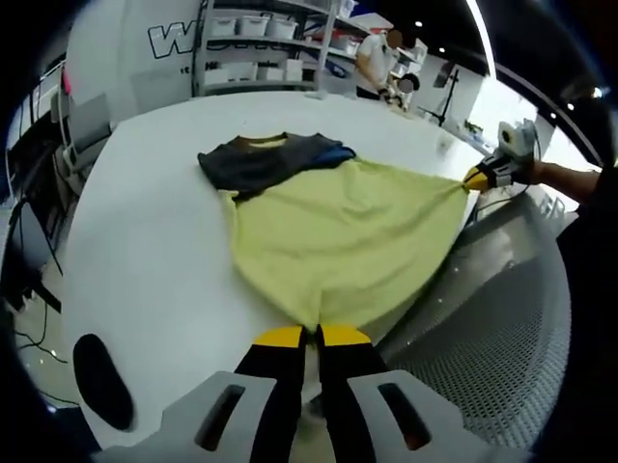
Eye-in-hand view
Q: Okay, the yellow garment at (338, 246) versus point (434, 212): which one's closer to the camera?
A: the yellow garment at (338, 246)
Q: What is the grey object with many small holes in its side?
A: A mesh-sided basket
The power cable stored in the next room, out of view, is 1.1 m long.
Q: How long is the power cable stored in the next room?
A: The power cable in the next room is 1.1 m long.
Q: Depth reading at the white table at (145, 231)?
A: roughly 21.1 cm
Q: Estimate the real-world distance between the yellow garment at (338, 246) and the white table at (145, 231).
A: roughly 25.7 cm
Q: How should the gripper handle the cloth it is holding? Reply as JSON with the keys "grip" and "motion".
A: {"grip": "pinch the edge firmly", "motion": "pull gently and slowly to avoid stretching it"}
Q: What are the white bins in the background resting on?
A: The white bins are on the shelves of a rack.
